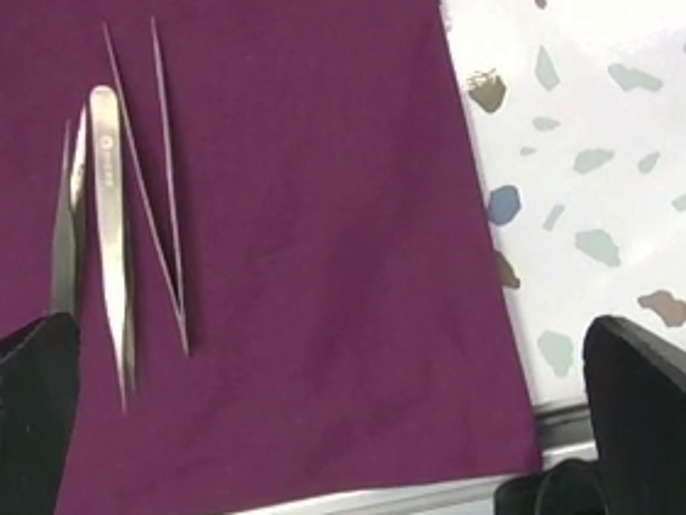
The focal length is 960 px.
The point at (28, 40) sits 13.1 inches from the camera.
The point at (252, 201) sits 13.8 inches from the camera.
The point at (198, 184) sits 13.8 inches from the camera.
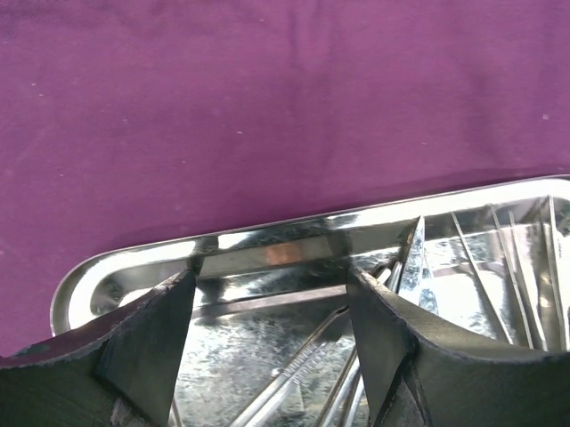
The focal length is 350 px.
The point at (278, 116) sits 5.5 inches from the camera.
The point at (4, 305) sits 6.2 inches from the camera.
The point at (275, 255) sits 5.9 inches from the camera.
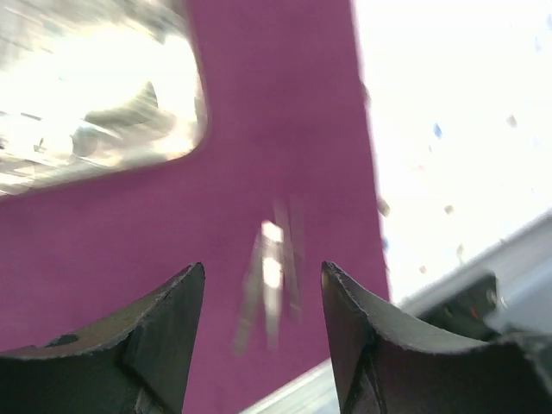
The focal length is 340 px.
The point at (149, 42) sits 9.4 inches from the camera.
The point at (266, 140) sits 11.5 inches from the camera.
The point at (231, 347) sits 13.0 inches from the camera.
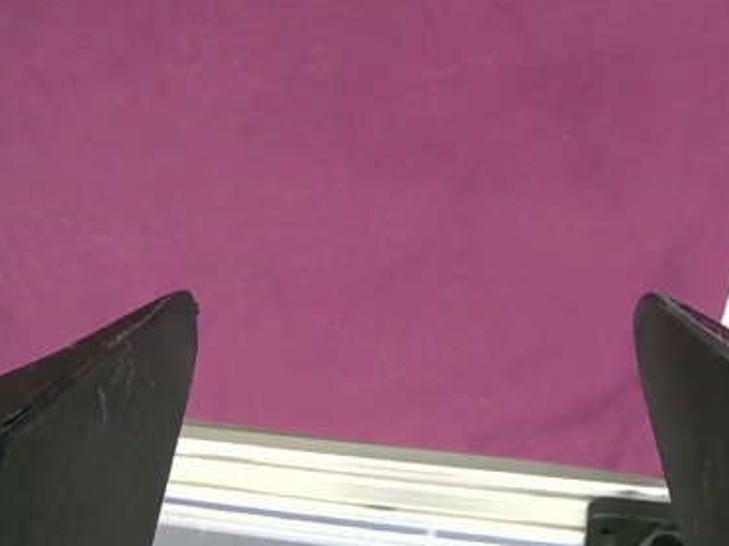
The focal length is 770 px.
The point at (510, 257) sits 11.6 inches from the camera.
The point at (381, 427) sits 15.2 inches from the camera.
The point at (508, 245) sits 11.4 inches from the camera.
